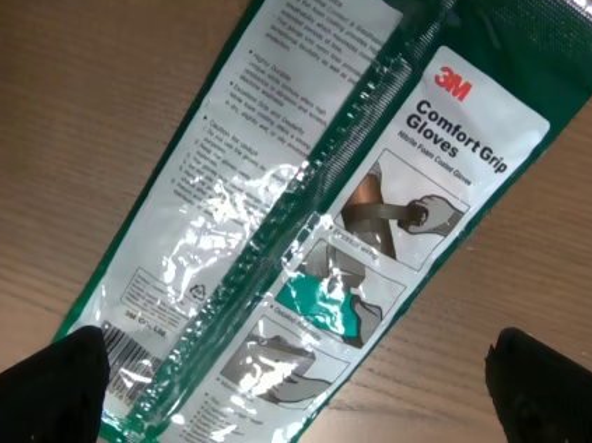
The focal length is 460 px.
Give me the side offset to the barcode, measured from the fingertips. Use a full sentence.

Compared with the fingertips, the barcode sits off to the side by 3.1 in left.

The package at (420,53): lateral and vertical shift needed to align the TCP? Use a full sentence.

To center the package on the tool axis, the gripper moves 2.0 in right and 1.7 in up.

Advance the TCP 2 in along its approach direction: would it remain short of the package?

yes

As viewed from the wrist camera, by how much is the barcode above or below the gripper's line? Use a full sentence.

The up/down offset of the barcode from the tool axis, in the gripper's frame, is 4.0 in down.

